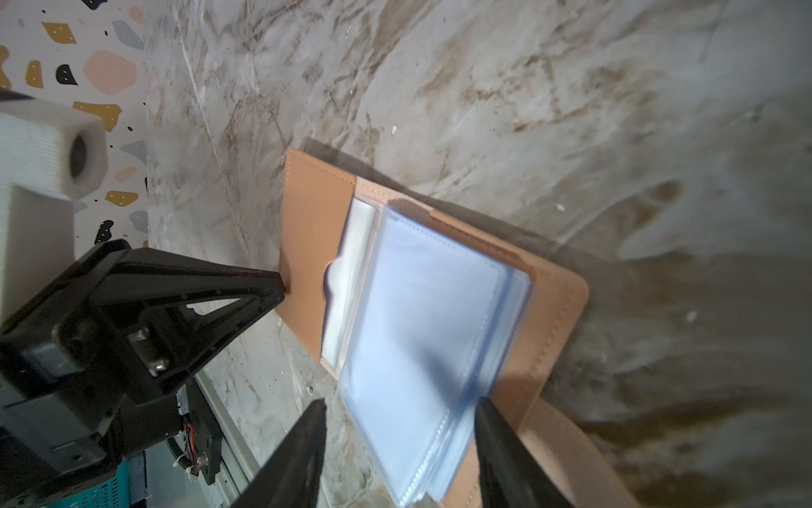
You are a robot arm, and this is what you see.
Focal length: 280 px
How far must the end effector move forward until its tips are level with the bluish sleeves located at column 421, row 316? Answer in cm. Leave out the unit.
3
To line the tool tip up with the bluish sleeves located at column 421, row 316, do you move up or down in the image?
up
